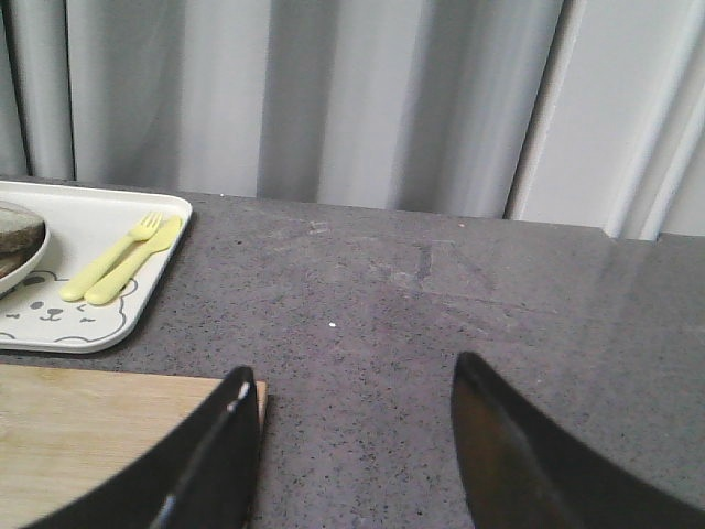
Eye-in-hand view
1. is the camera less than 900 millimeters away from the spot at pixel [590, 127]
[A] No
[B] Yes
[B]
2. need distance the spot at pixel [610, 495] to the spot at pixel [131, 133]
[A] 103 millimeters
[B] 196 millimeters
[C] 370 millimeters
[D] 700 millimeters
[D]
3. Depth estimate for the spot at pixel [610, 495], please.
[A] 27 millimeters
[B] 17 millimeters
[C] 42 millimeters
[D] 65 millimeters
[D]
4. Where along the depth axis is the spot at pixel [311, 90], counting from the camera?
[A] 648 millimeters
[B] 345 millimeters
[A]
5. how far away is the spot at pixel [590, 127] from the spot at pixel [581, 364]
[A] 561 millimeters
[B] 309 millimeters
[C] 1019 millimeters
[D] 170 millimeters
[B]
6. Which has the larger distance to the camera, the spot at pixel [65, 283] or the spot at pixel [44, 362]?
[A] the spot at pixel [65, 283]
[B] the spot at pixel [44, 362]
[A]
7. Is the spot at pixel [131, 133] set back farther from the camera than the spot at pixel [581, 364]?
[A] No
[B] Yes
[B]
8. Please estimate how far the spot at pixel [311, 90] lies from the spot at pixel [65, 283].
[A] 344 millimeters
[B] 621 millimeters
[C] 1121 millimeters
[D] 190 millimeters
[A]
